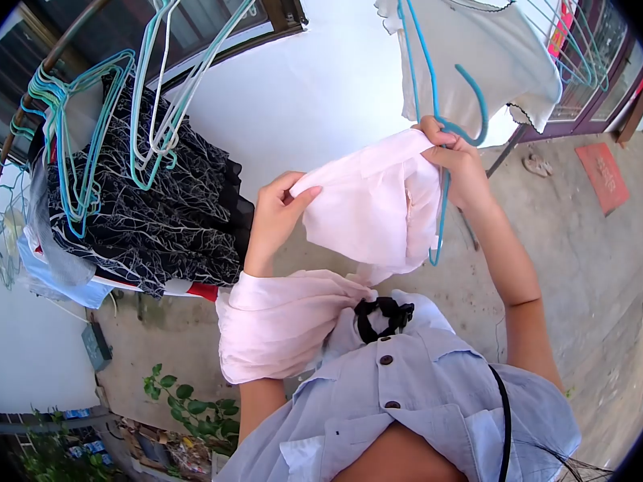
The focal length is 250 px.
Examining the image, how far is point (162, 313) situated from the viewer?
1.58 meters

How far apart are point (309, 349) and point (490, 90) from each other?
482mm

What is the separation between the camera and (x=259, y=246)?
28.0 cm

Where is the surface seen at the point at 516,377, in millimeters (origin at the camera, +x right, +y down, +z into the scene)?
(199, 139, 163)

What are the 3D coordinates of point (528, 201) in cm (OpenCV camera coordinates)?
(144.0, -26.9, 125.2)

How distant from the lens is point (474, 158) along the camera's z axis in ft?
0.62

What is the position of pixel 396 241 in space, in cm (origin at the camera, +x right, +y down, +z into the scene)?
(9.9, 0.1, 31.7)

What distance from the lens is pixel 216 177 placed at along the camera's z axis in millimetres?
732

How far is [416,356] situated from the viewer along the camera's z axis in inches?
9.22

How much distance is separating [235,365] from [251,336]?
6.1 centimetres

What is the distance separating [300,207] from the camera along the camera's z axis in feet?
0.94

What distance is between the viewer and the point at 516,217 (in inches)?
48.58

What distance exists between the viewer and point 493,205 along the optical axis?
207mm

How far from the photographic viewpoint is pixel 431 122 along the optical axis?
19.1 cm

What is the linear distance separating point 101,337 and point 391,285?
2549mm

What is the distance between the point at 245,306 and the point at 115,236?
0.28 metres
